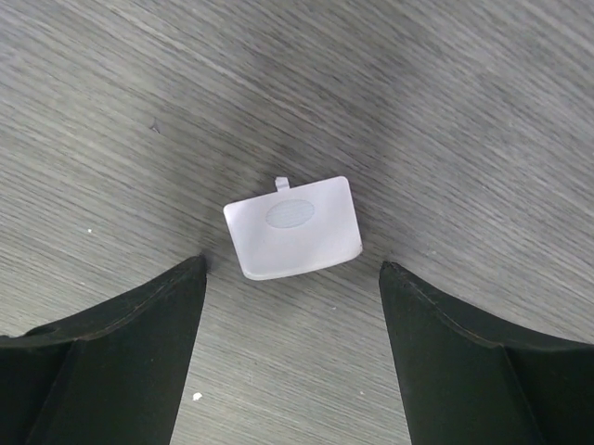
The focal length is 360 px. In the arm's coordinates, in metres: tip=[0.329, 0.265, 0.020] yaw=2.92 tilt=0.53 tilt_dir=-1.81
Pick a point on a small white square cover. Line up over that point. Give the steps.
Small white square cover: at (295, 231)
Where the gripper would land: (291, 266)
Error right in the picture ~ 0.002 m
Error up in the picture ~ 0.016 m
Picture right, in the arm's axes = (cos(yaw), sin(yaw)) = (cos(2.92), sin(2.92)) = (-0.976, 0.220)
Picture up, in the arm's axes = (-sin(yaw), cos(yaw)) = (-0.220, -0.976)
Move = error right * picture right + error up * picture up = 0.002 * (-0.976, 0.220) + 0.016 * (-0.220, -0.976) = (-0.005, -0.015) m
Target = tip + move = (0.329, 0.265) + (-0.005, -0.015) = (0.324, 0.250) m
Distance to move = sqrt((-0.005)**2 + (-0.015)**2) = 0.016 m
Lined up to begin with (within 0.02 m)? 0.016 < 0.02, so yes
